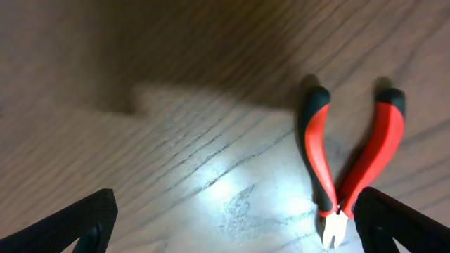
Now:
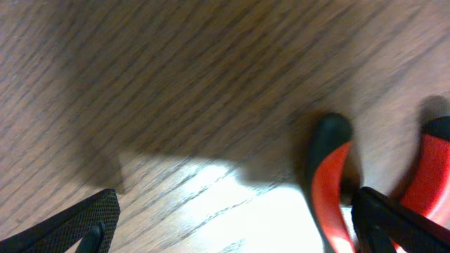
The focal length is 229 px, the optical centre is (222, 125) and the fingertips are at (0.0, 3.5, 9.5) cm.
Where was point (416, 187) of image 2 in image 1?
[373, 141]
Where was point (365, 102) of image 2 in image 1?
[338, 80]
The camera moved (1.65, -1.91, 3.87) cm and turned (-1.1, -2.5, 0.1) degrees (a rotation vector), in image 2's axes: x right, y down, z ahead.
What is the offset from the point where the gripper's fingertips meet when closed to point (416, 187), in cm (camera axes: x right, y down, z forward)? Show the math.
Match in image 1: (373, 141)
Lens distortion: small
Without the rotation = (373, 141) rotated by (1.1, 2.5, -0.1) degrees = (388, 137)
Shift in y = 137 - 187 = -50 px
Pixels from centre = 137 - 125 = 12 px
Depth = (focal length * move down - pixels from centre * move ahead) / shift = (229 * (-1.91) - 12 * 3.87) / (-50) = (-437.39 - 46.44) / (-50) = -483.83 / (-50) = 9.7 cm
Right of the camera = (x - centre x) * depth / focal length = (416 - 222) * 9.7 / 229 = 8.2 cm
Down from the camera = (y - centre y) * depth / focal length = (187 - 125) * 9.7 / 229 = 2.6 cm
Offset = (right, down, depth) - fingertips = (8.2, 2.6, 9.7) - (0.0, 3.5, 9.5) = (8.2, -0.9, 0.2) cm
Between the fingers? no
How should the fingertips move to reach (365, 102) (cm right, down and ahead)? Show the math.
Match in image 1: (338, 80)
Lens distortion: small
Without the rotation = (338, 80) rotated by (1.1, 2.5, -0.1) degrees = (351, 74)
Shift in y = 74 - 102 = -28 px
Pixels from centre = 74 - 125 = -51 px
Depth = (focal length * move down - pixels from centre * move ahead) / shift = (229 * (-1.91) - (-51) * 3.87) / (-28) = (-437.39 - (-197.37)) / (-28) = -240.02 / (-28) = 8.6 cm
Right of the camera = (x - centre x) * depth / focal length = (365 - 222) * 8.6 / 229 = 5.4 cm
Down from the camera = (y - centre y) * depth / focal length = (102 - 125) * 8.6 / 229 = -0.9 cm
Offset = (right, down, depth) - fingertips = (5.4, -0.9, 8.6) - (0.0, 3.5, 9.5) = (5.4, -4.4, -0.9) cm
Between the fingers? no
